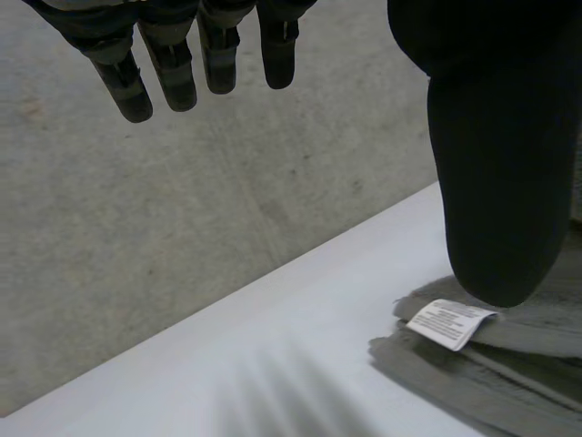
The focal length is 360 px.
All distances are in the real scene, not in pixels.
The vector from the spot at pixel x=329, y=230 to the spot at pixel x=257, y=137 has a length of 22.8 centimeters.
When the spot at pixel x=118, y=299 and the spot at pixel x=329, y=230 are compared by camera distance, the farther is the spot at pixel x=329, y=230.
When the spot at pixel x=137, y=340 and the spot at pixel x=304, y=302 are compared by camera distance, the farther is the spot at pixel x=137, y=340.
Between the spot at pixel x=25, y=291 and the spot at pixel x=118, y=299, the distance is 13.3 centimeters.
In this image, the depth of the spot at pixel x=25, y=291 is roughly 54.7 centimeters.
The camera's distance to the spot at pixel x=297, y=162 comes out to 68.4 centimeters.
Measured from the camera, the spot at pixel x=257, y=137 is 65.6 centimeters away.
